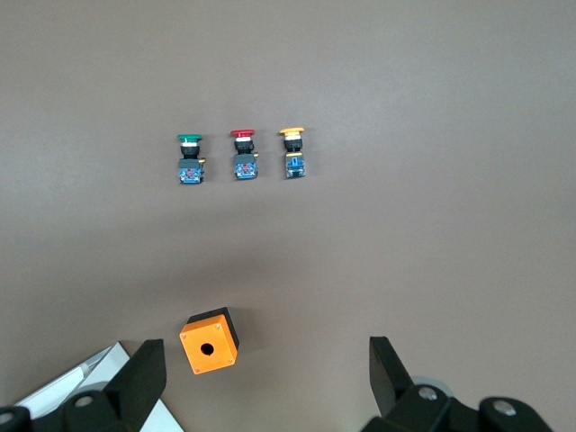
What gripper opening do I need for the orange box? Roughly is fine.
85 mm
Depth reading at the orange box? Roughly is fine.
569 mm
